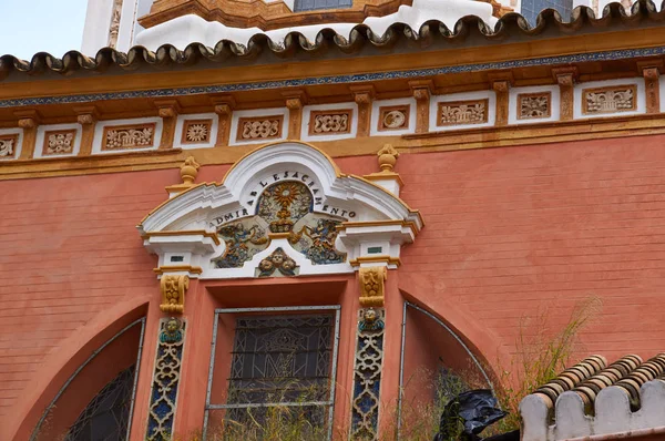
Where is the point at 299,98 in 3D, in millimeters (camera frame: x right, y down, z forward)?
(-287, -1074, 14164)

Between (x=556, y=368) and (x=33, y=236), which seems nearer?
(x=556, y=368)

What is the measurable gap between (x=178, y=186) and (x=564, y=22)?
140 inches

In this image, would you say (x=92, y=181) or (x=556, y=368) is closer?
(x=556, y=368)

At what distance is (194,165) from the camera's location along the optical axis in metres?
14.1

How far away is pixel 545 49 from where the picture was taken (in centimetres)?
1359

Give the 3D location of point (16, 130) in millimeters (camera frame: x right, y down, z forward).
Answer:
(-2916, -832, 14891)

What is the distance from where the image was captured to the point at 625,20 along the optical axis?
13.3 meters

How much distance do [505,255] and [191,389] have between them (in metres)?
2.79

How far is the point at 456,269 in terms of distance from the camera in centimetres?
1319

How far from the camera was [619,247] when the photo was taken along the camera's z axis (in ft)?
42.3

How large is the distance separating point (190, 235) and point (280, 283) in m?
0.88

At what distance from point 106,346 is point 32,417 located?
86 centimetres

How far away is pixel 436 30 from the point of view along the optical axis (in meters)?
13.6

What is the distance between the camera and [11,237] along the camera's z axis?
14367 mm

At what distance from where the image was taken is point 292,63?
1414 cm

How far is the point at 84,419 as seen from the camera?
1381cm

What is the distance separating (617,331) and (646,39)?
256 centimetres

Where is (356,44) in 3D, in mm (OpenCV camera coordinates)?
(204, -1504, 13836)

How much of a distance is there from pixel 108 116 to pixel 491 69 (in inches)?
140
